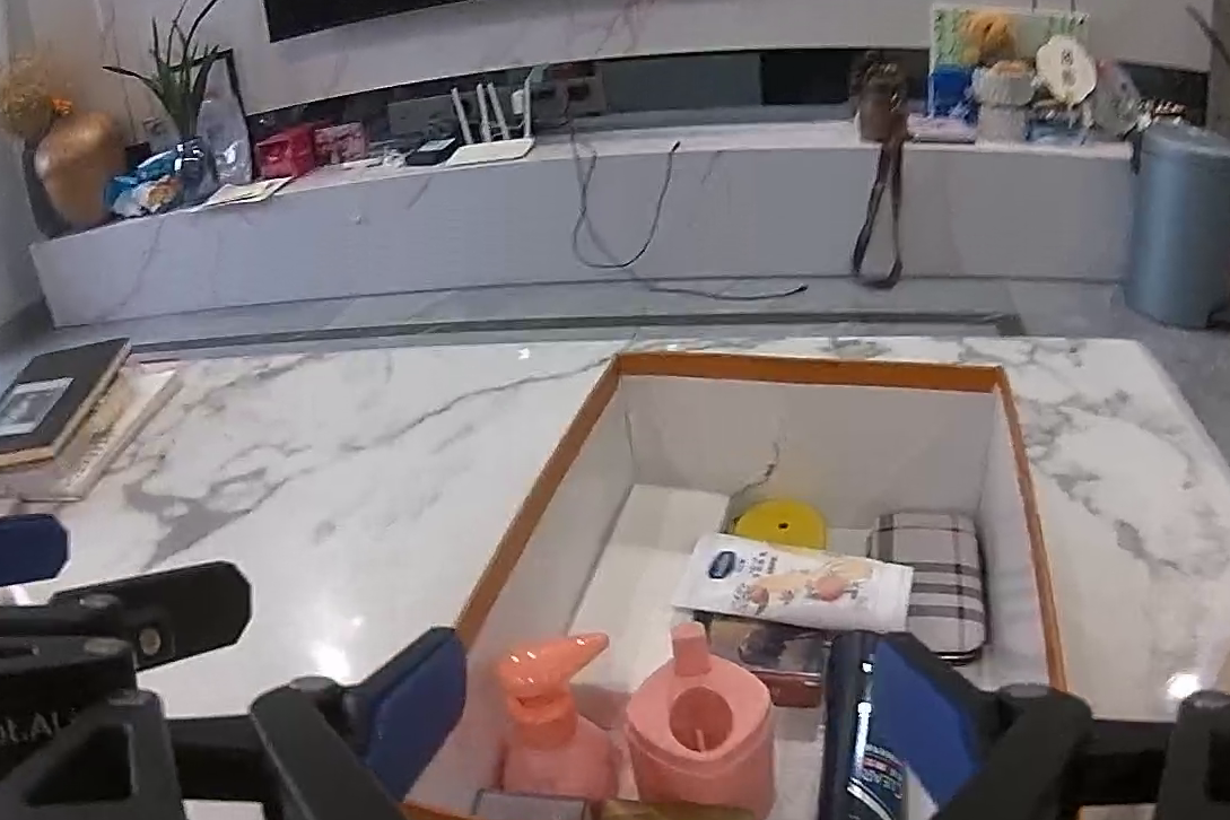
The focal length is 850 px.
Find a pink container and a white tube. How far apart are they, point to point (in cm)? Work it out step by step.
Pink container: at (696, 726), depth ~ 32.3 cm
White tube: at (801, 578), depth ~ 40.4 cm
Offset in the image plane ~ 7.1 cm
Depth offset = 40.4 - 32.3 = 8.1 cm
Straight-line distance = sqrt(offset in the image plane**2 + depth offset**2) = sqrt(7.1**2 + 8.1**2) = 10.8 cm
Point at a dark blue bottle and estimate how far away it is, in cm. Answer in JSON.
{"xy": [858, 758], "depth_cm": 32.4}
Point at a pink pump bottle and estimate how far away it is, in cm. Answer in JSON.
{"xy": [554, 726], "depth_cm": 30.4}
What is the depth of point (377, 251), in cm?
198.9
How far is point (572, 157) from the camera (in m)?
1.807
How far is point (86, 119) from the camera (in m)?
1.986
